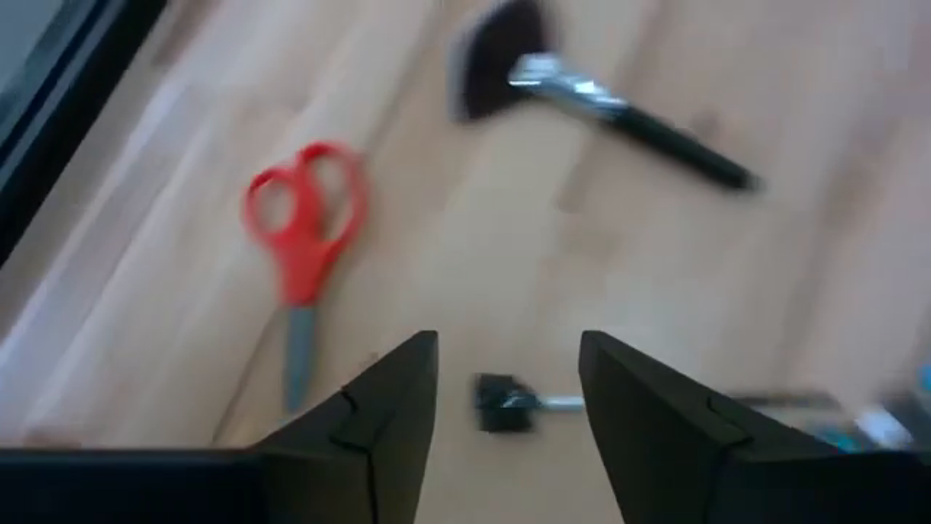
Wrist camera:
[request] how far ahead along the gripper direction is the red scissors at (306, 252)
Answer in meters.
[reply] 0.110 m
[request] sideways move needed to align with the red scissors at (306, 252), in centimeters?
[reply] left: 8.6 cm
